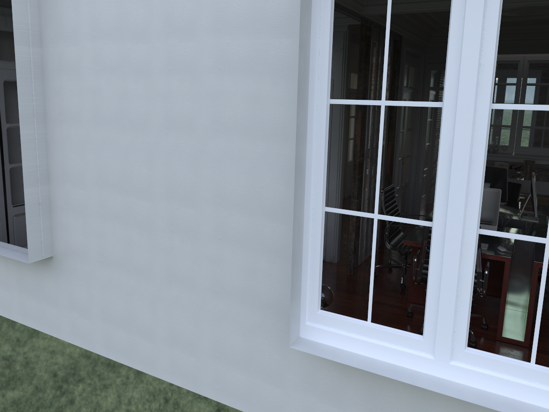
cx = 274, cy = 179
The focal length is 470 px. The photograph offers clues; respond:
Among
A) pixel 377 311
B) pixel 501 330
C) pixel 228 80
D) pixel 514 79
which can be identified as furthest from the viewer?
pixel 514 79

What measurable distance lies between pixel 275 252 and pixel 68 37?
2105 millimetres

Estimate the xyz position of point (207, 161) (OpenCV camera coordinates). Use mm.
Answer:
(-406, -111, 2889)

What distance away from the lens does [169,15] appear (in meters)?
2.88

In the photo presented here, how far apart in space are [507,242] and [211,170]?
2.91m

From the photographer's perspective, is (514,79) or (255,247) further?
(514,79)

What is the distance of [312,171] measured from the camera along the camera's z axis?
242 centimetres

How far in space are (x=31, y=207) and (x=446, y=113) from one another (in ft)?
9.83

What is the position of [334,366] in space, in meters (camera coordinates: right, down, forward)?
(0.34, 1.05, 2.66)

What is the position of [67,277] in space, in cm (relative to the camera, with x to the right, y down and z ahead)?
(-161, 76, 370)

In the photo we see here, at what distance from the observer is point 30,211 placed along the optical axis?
354 centimetres

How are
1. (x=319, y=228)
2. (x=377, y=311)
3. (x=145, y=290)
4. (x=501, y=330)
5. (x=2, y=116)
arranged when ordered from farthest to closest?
(x=2, y=116)
(x=377, y=311)
(x=501, y=330)
(x=145, y=290)
(x=319, y=228)

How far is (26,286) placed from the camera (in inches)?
157

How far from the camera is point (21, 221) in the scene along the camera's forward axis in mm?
5250

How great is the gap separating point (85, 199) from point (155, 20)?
1411mm

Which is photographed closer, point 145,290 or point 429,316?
point 429,316

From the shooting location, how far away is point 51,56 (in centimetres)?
344

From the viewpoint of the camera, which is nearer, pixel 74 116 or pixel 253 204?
pixel 253 204

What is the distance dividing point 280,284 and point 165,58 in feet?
5.05

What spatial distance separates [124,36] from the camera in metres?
3.08

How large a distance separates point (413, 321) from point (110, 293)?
8.65ft

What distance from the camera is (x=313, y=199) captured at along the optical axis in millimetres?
2444

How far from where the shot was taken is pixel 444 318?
2189 mm
